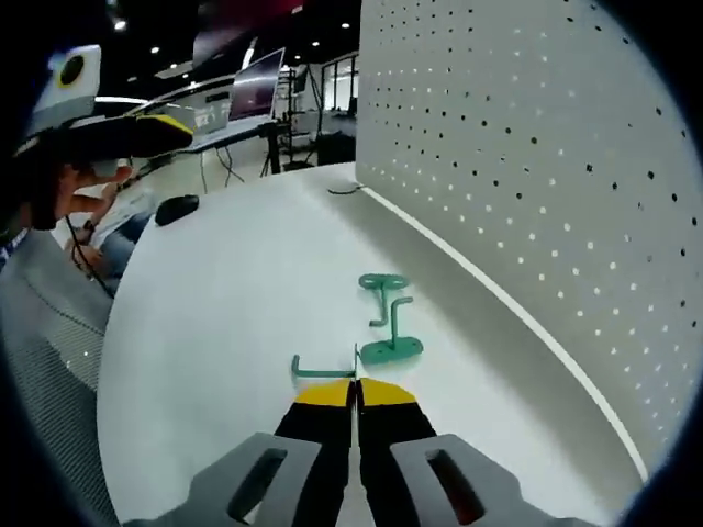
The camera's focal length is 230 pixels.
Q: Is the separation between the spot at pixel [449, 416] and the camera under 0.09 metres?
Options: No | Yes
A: No
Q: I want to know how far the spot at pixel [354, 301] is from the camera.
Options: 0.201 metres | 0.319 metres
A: 0.201 metres
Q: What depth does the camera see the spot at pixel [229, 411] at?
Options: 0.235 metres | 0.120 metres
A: 0.120 metres
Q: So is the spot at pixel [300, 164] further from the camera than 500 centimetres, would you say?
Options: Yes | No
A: No
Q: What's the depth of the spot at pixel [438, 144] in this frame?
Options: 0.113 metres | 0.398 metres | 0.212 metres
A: 0.212 metres
